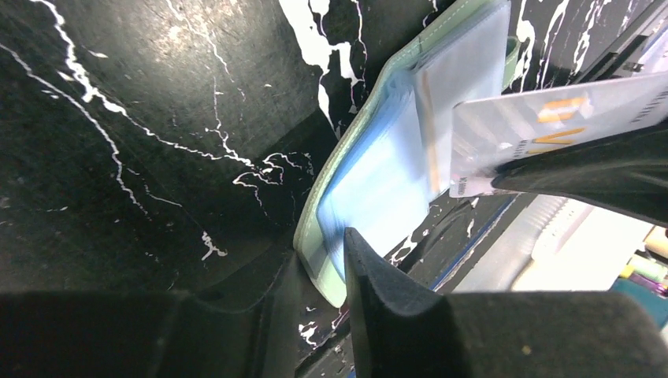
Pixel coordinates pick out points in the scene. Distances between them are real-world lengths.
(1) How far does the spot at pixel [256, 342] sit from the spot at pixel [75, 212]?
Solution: Around 0.066 meters.
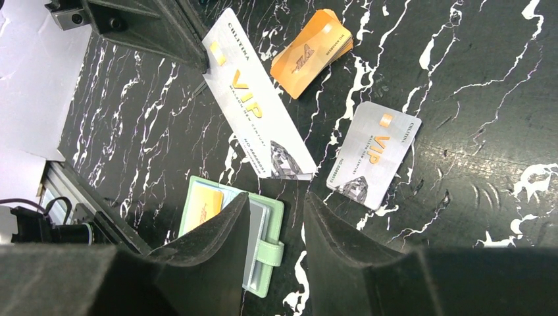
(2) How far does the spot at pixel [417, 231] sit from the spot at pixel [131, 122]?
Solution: Around 0.492 meters.
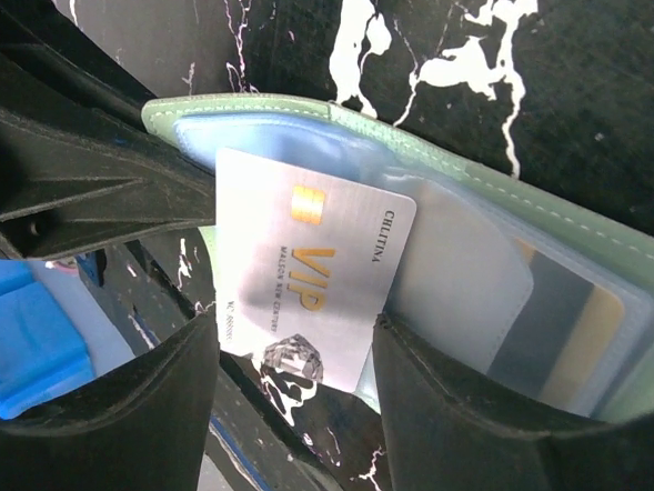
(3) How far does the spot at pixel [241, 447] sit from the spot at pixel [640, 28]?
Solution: Around 0.306 meters.
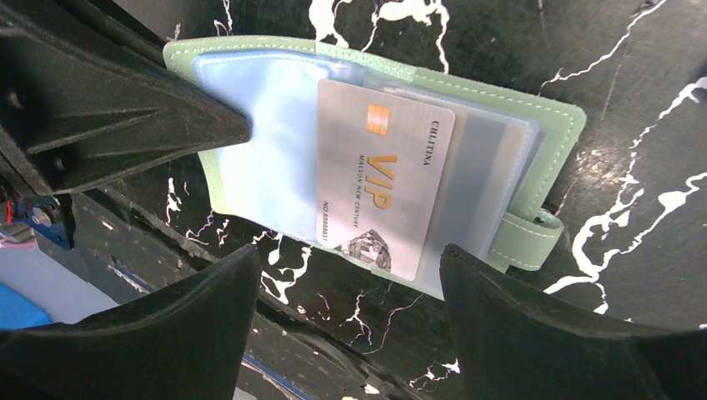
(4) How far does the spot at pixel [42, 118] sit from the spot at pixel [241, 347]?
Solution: Around 0.105 meters.
